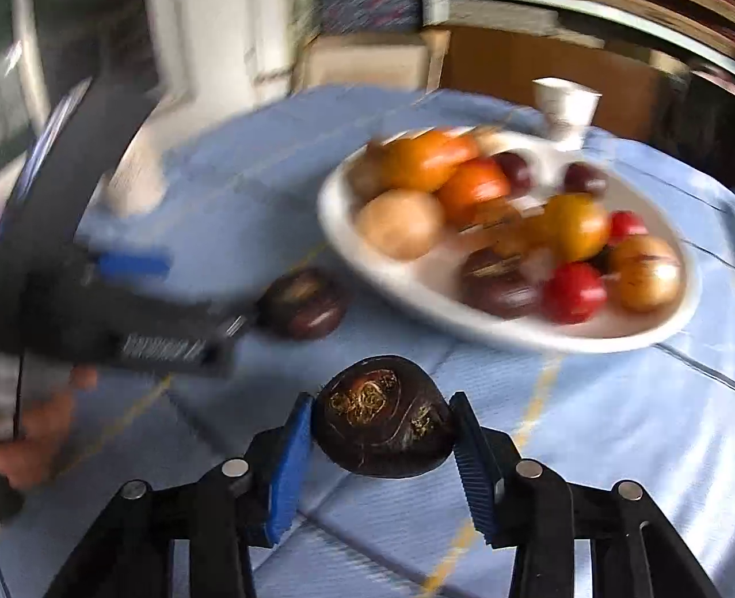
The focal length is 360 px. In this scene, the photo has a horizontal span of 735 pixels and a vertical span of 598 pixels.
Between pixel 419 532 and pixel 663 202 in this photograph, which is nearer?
pixel 419 532

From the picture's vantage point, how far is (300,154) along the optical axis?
14.15 inches

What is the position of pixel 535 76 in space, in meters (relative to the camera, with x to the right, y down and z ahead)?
(0.563, -0.772, 0.941)

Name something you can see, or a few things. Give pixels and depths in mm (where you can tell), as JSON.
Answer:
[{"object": "dark fruit", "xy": [381, 426], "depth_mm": 104}, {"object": "white plate", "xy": [416, 287]}]

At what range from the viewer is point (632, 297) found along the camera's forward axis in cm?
15.0

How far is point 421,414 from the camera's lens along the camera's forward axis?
0.344ft

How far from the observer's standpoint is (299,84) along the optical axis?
4.549 feet

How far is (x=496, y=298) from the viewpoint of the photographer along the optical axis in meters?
0.15

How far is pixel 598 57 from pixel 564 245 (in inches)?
46.17

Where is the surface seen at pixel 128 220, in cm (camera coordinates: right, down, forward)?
(-24.5, -8.2, 29.6)

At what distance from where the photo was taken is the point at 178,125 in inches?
43.51

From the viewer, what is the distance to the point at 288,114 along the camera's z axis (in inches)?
19.09

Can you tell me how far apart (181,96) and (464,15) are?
3.658ft

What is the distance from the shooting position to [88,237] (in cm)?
27.5

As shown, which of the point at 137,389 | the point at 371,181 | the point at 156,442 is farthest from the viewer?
the point at 371,181

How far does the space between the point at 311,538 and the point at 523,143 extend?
0.34 meters

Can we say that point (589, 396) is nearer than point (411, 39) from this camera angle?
Yes

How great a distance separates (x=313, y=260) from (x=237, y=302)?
0.06m
